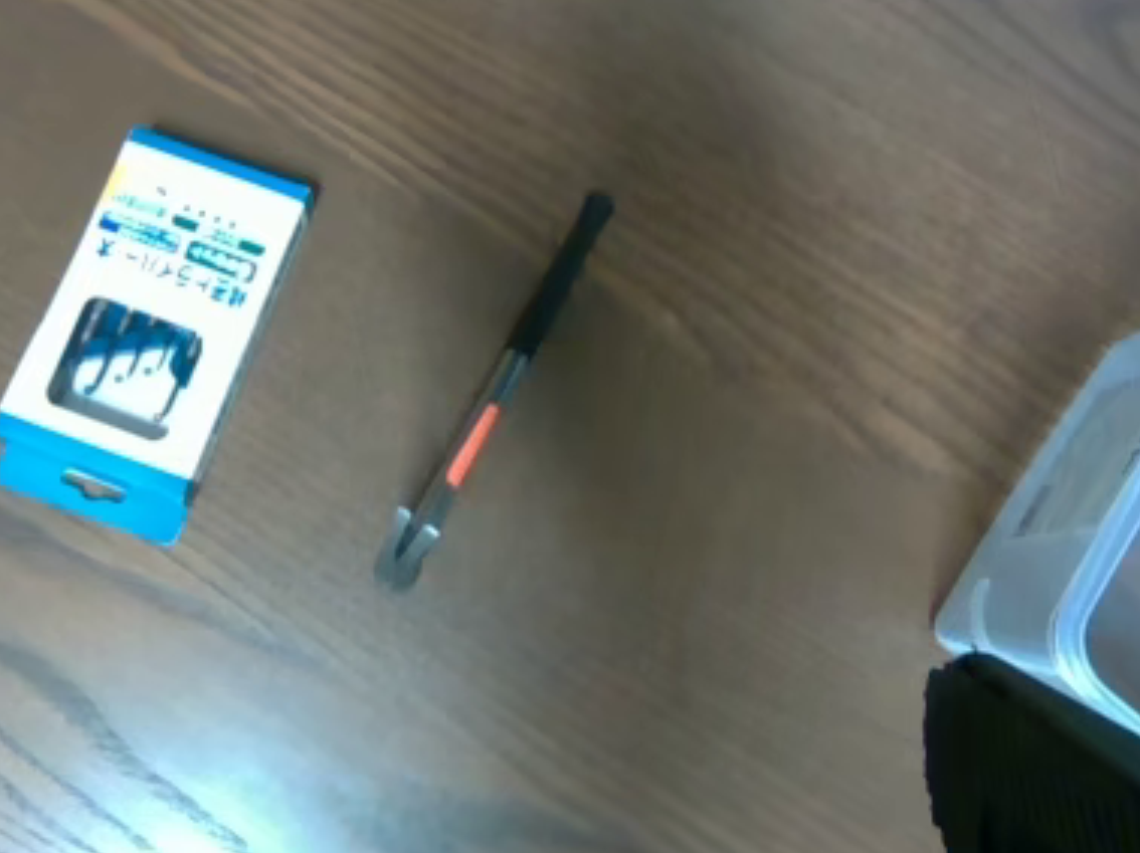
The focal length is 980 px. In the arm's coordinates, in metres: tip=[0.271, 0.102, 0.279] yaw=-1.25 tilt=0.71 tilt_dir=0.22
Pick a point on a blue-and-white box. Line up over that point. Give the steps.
Blue-and-white box: at (116, 408)
Where the gripper would land: (380, 625)
Gap right in the image ≈ -0.103 m
Gap up in the image ≈ 0.080 m
Image right, in the arm's axes = (cos(yaw), sin(yaw)) = (cos(-1.25), sin(-1.25)) = (0.315, -0.949)
Image up, in the arm's axes = (-sin(yaw), cos(yaw)) = (0.949, 0.315)
Move = gap right · image right + gap up · image up = -0.103 · (0.315, -0.949) + 0.080 · (0.949, 0.315) = (0.043, 0.123) m
Goal = tip + move = (0.271, 0.102) + (0.043, 0.123) = (0.314, 0.225) m
Length of the move = √(0.043² + 0.123²) = 0.130 m
Lined up to begin with (within 0.02 m)? 0.130 ≥ 0.02, so no
